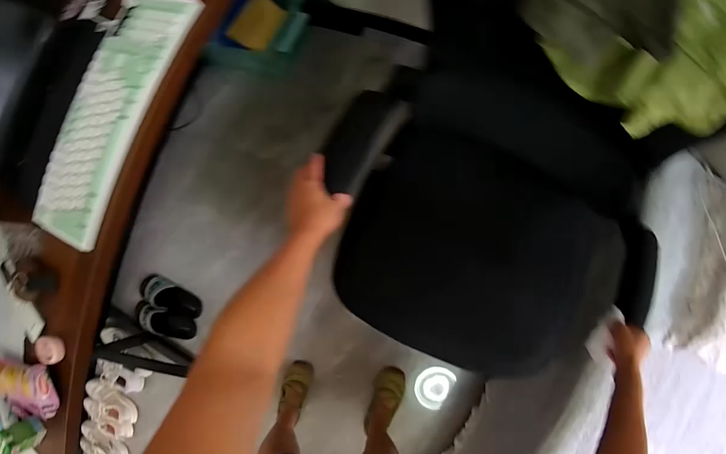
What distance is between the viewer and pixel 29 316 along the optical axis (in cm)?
42.9

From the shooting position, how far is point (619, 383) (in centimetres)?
39.2

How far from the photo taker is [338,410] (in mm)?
1219

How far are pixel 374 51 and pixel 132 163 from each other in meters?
1.199

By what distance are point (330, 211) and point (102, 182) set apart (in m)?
0.330

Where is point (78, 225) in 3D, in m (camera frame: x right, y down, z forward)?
(-0.399, -0.018, 0.410)

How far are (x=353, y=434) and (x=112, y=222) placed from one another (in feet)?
3.692

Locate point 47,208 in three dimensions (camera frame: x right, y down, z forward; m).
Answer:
(-0.466, -0.051, 0.404)

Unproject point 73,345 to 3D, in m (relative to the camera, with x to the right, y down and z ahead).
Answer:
(-0.451, 0.171, 0.423)

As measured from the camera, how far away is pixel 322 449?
46.42 inches

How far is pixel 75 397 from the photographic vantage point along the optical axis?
429 mm

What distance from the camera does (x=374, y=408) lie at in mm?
1028

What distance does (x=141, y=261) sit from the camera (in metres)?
1.171

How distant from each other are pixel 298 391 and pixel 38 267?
846 millimetres

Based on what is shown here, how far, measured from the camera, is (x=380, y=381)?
104.8 cm

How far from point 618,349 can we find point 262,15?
1.242 metres

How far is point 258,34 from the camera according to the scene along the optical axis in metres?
1.031
